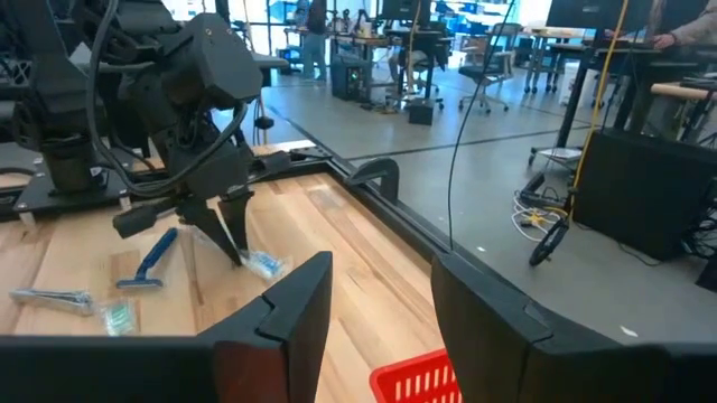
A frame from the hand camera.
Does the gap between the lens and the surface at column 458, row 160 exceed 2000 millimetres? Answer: Yes.
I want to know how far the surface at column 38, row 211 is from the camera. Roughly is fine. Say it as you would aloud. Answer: Four hundred fifty-two millimetres.
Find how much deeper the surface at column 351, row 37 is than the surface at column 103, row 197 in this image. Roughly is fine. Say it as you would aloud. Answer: Three thousand nine hundred fifty-nine millimetres.
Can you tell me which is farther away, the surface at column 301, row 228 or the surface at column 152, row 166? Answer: The surface at column 152, row 166.
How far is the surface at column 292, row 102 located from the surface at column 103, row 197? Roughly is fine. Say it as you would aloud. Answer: Four thousand six hundred eighty-seven millimetres.
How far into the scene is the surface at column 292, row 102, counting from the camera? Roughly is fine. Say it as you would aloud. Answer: Four thousand nine hundred thirty-eight millimetres.
